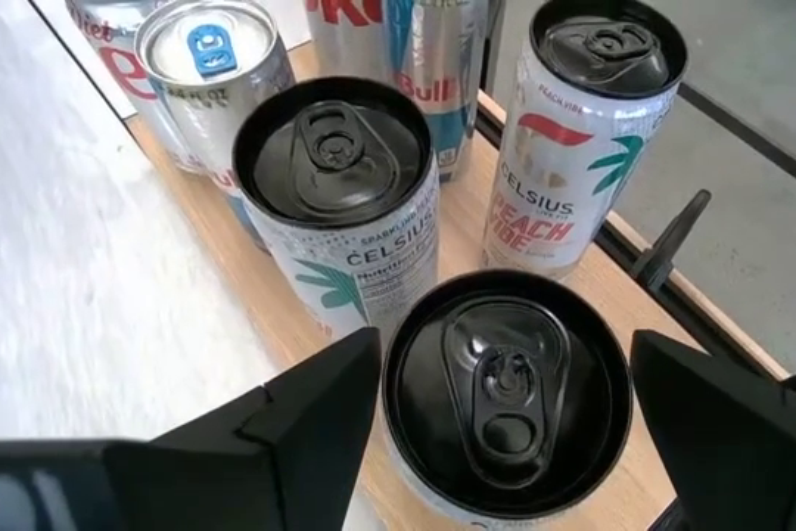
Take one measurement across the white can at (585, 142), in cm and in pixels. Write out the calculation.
Physical size ≈ 5.0 cm
Endpoints: (509, 117), (636, 159)
Size in pixels = √((636 - 509)² + (159 - 117)²) = 134 px
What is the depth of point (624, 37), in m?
0.165
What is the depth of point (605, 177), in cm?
18.2
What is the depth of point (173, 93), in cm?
17.4
